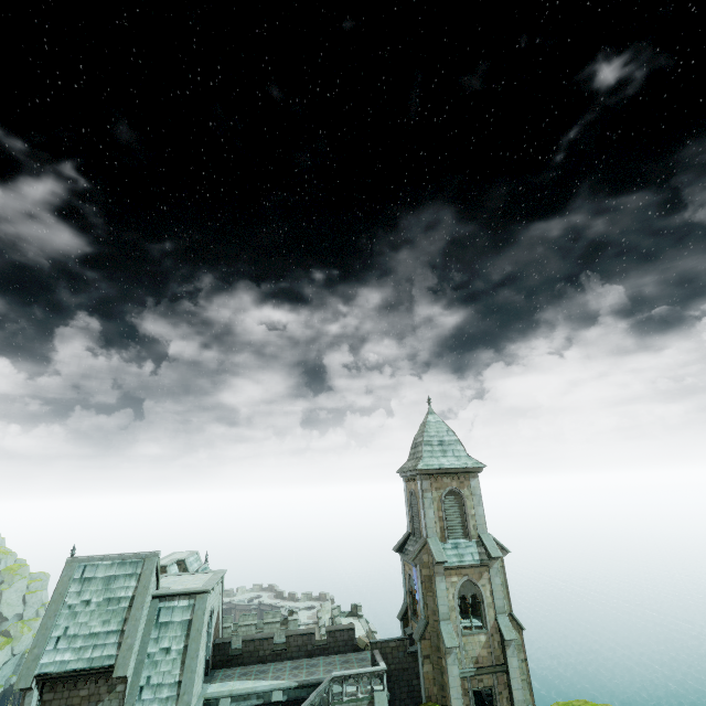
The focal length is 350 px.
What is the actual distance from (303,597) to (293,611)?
97.6 ft

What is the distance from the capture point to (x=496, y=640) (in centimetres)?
2388

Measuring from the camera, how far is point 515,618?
25.1 metres

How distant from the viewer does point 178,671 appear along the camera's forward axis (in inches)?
831

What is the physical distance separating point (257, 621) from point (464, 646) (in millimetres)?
32365

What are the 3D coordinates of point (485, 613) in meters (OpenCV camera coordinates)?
(9.15, 17.96, 24.30)

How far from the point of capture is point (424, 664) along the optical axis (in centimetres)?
2347

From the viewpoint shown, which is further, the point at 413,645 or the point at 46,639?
the point at 413,645

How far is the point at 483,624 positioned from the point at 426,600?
402 cm

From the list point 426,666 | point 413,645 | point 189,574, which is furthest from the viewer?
point 189,574

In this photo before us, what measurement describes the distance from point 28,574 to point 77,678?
71.5m

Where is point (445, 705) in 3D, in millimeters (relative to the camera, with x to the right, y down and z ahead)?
(5785, 22137, 22172)

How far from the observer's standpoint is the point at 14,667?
60188mm

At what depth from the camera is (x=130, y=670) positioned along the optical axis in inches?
795

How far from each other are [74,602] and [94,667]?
404 centimetres

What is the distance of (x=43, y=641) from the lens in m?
20.1

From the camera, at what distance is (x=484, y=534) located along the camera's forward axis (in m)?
26.9

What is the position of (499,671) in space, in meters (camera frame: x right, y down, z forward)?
(9.57, 20.83, 23.11)

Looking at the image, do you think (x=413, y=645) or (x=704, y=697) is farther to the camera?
(x=704, y=697)

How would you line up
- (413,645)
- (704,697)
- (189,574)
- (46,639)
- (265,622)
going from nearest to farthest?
(46,639), (413,645), (189,574), (265,622), (704,697)

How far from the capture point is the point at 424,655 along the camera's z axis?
23641 millimetres

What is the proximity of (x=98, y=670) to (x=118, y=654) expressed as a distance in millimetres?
1013

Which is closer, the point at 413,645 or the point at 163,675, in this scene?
the point at 163,675
